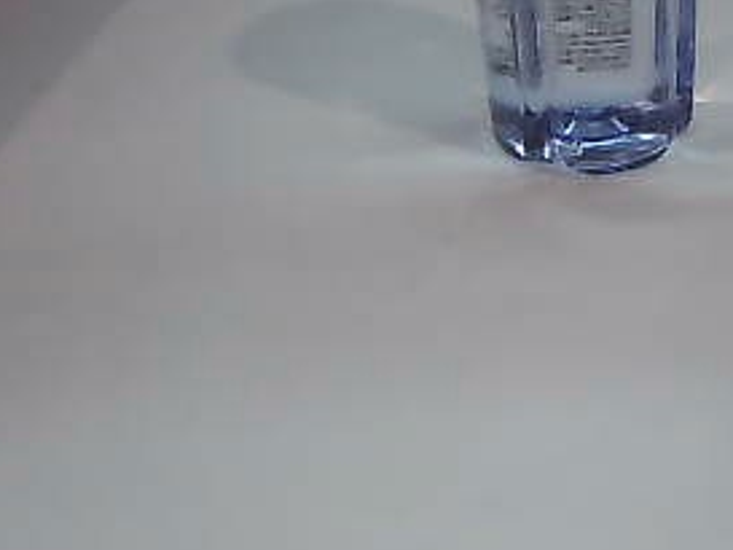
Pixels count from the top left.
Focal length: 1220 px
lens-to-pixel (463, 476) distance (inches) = 10.5
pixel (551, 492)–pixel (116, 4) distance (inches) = 12.0
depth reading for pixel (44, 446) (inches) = 11.7
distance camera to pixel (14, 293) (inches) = 13.7
